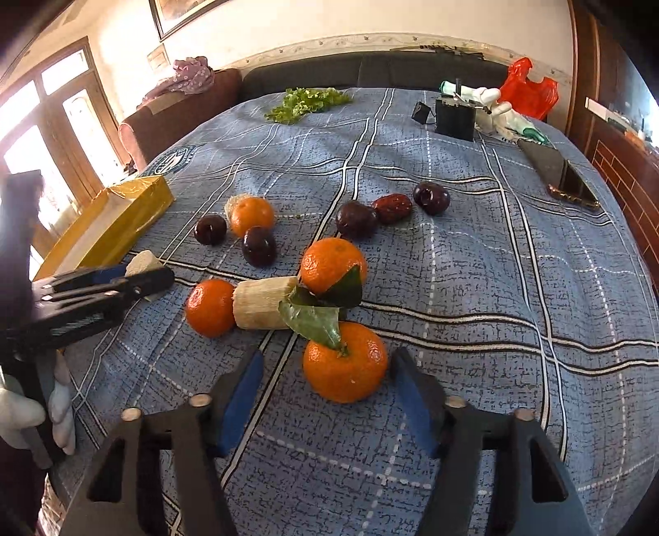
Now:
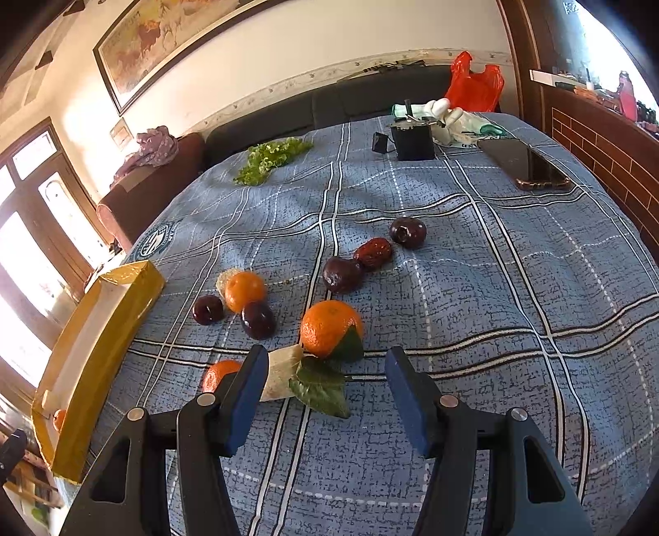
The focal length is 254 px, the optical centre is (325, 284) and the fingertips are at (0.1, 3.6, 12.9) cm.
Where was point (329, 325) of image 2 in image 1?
[333, 261]
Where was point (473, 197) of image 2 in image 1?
[502, 185]
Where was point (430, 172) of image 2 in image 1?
[465, 152]
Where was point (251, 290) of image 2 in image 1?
[259, 216]
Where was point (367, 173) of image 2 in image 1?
[402, 136]
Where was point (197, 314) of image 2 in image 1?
[198, 232]
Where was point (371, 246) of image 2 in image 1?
[391, 199]
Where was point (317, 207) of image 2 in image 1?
[344, 154]
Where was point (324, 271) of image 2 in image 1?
[338, 213]
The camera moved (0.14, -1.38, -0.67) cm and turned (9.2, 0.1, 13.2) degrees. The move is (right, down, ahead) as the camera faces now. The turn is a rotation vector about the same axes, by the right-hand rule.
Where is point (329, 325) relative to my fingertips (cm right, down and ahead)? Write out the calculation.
Same point in image 1: (333, 261)
Lens distortion: small
Corrected for the turn = (333, 261) rotated by (-9.2, -0.1, -13.2) degrees = (332, 300)
Shift in y = 300 - 325 = -25 px
Pixels from centre = 300 - 284 = 16 px
Depth = (focal length * move down - pixels from centre * move ahead) / shift = (254 * (-1.38) - 16 * (-0.67)) / (-25) = (-350.52 - (-10.72)) / (-25) = -339.8 / (-25) = 13.6 cm
Right of the camera = (x - centre x) * depth / focal length = (329 - 325) * 13.6 / 254 = 0.2 cm
Down from the camera = (y - centre y) * depth / focal length = (325 - 284) * 13.6 / 254 = 2.2 cm
From the fingertips = (right, down, depth) - fingertips = (0.2, 2.2, 13.6) - (0.1, 3.6, 12.9) = (0.1, -1.4, 0.7) cm
Between the fingers? maybe
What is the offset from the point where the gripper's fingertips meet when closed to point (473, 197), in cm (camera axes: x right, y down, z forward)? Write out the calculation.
Same point in image 1: (502, 185)
Lens distortion: too large to triangulate
Depth: about 20.6 cm
Right of the camera: about 14.3 cm
Down from the camera: about -8.5 cm
From the fingertips = (right, down, depth) - fingertips = (14.3, -8.5, 20.6) - (0.1, 3.6, 12.9) = (14.2, -12.1, 7.7) cm
Between the fingers? no
